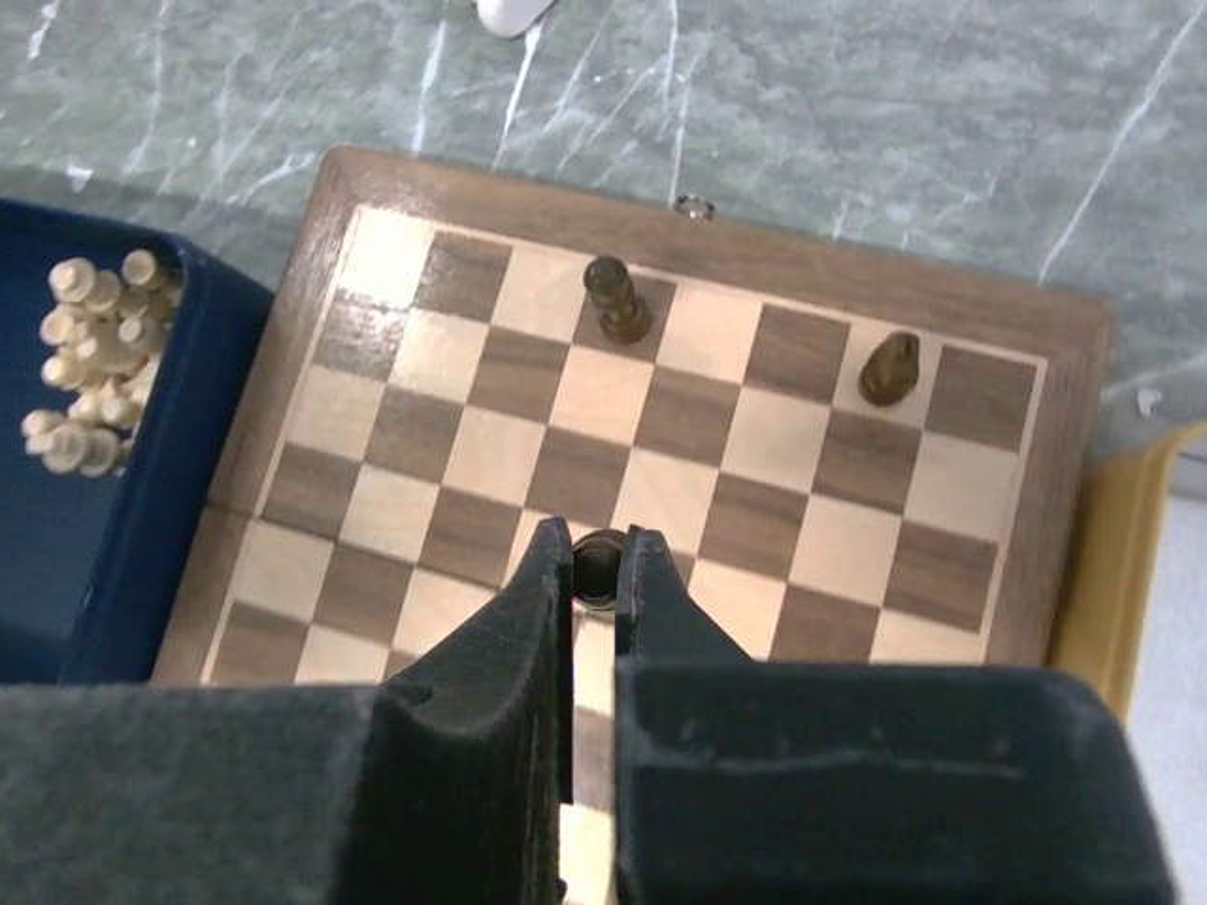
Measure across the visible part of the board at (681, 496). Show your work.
Real size ≈ 28.6 cm
Endpoints: (241, 412), (1058, 568)
Apparent size = √((1058 - 241)² + (568 - 412)²) = 832 px
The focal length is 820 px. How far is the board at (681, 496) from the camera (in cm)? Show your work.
Distance = focal length × real size / apparent size = 820 × 28.6 / 832 = 28.2 cm
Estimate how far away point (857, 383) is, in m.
0.274
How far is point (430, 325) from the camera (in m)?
0.295
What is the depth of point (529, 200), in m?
0.298
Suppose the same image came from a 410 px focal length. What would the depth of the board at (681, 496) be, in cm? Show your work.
Distance = focal length × real size / apparent size = 410 × 28.6 / 832 = 14.1 cm
